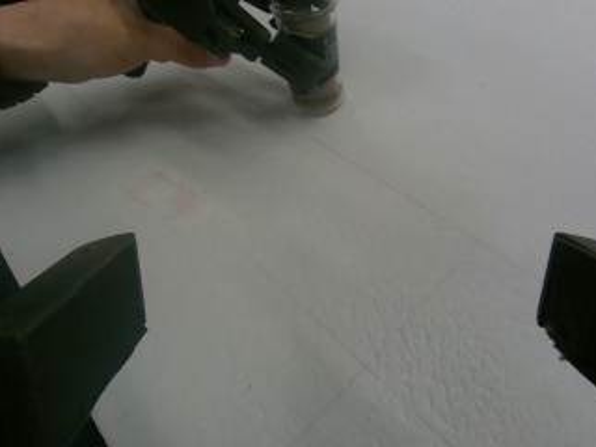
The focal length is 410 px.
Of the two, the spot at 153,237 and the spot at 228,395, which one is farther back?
spot at 153,237
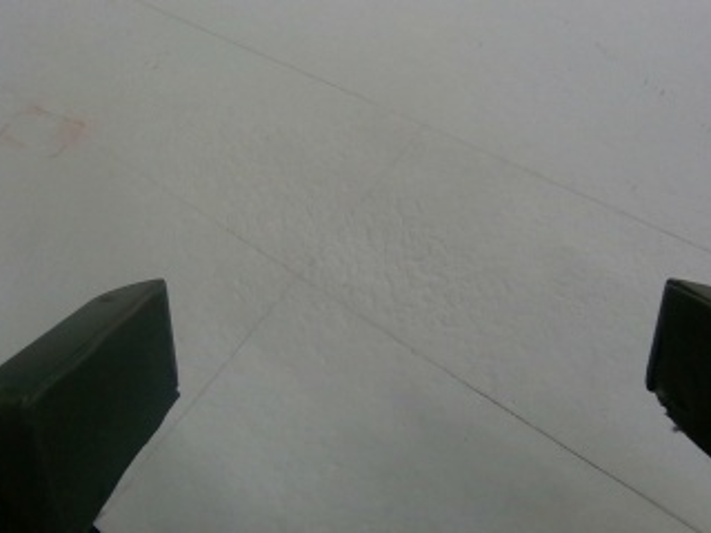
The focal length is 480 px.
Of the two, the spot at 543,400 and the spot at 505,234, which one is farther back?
spot at 505,234
